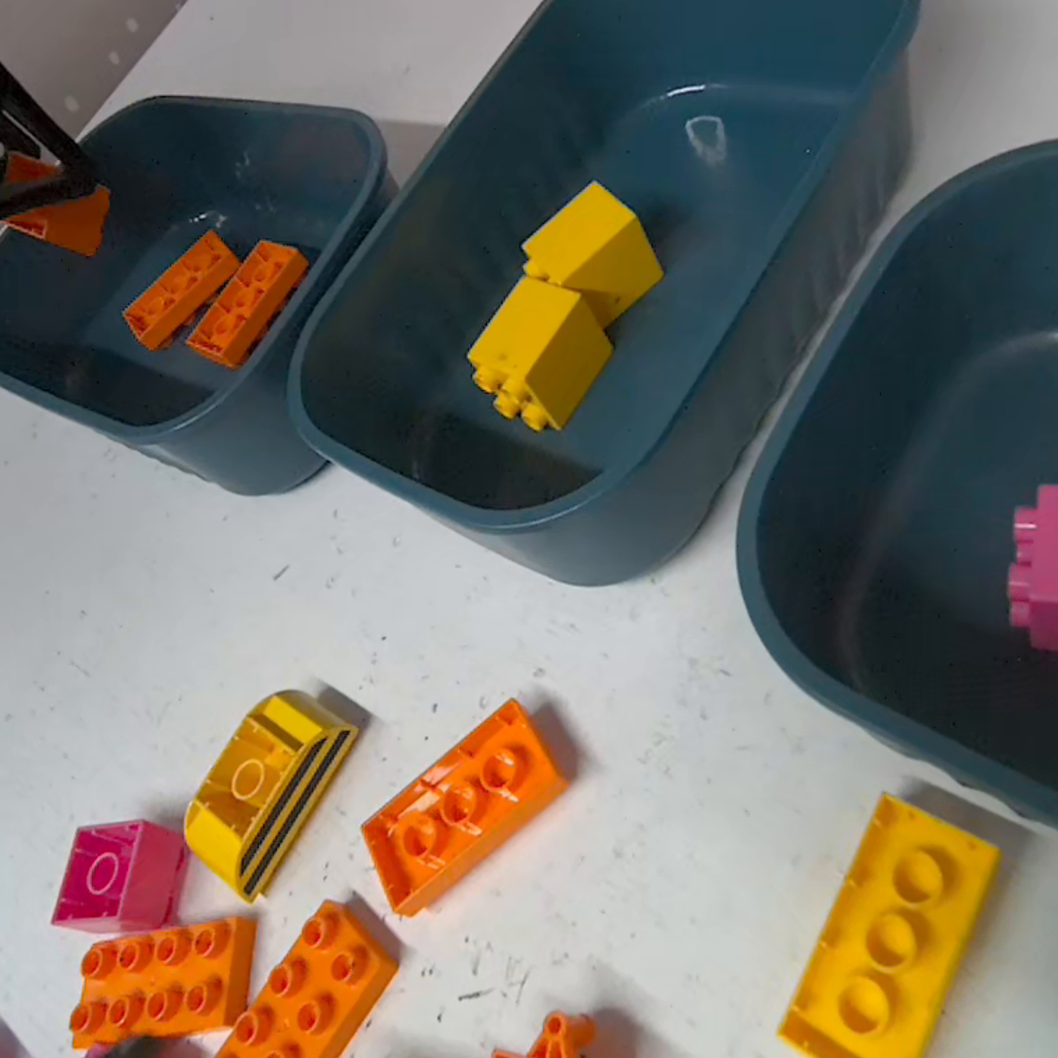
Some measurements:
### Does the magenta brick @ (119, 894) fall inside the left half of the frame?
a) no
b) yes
b

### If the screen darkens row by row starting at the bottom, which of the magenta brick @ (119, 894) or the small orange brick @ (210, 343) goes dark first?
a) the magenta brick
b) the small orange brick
a

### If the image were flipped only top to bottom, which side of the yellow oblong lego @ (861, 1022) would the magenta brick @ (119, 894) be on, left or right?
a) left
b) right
a

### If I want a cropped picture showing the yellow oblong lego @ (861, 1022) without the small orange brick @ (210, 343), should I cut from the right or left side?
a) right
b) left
b

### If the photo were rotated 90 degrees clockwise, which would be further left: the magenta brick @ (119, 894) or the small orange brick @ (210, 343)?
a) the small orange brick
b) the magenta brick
b

